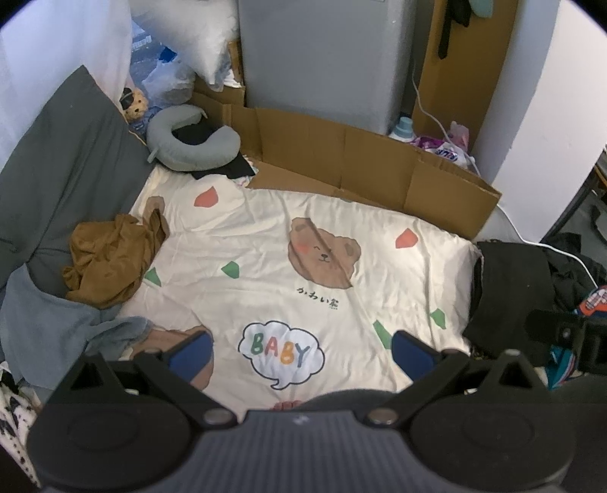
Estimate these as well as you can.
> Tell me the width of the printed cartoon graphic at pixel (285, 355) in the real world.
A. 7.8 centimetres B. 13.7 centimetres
B.
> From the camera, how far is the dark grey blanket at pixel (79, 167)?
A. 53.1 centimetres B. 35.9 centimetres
A.
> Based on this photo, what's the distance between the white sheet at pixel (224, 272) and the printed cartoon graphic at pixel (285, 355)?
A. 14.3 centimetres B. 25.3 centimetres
B.
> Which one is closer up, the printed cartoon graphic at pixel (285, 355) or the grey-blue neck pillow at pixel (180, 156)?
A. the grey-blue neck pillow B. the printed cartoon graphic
B.
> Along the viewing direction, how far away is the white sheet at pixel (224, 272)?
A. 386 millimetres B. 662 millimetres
B.
